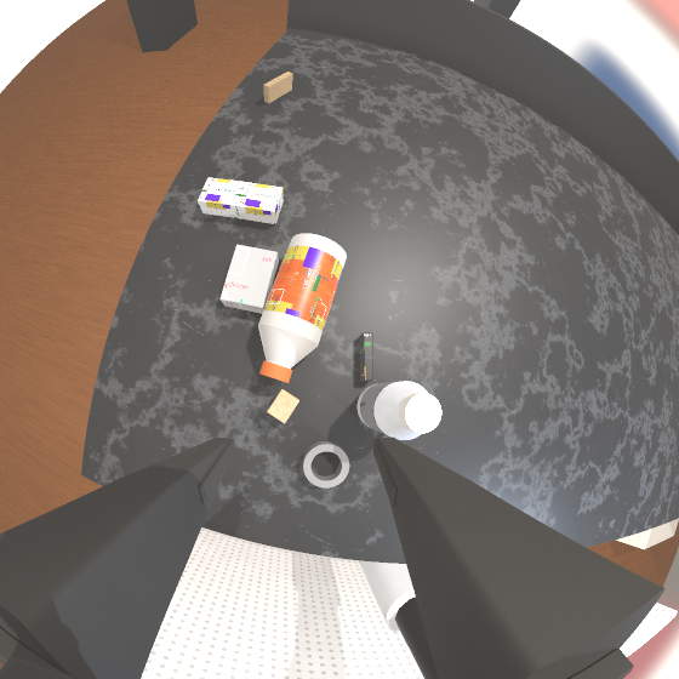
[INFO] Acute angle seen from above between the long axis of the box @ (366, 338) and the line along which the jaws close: 89 degrees
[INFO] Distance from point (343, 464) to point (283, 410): 3.6 inches
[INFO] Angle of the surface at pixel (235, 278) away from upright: 90 degrees
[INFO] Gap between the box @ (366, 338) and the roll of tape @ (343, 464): 2.9 inches
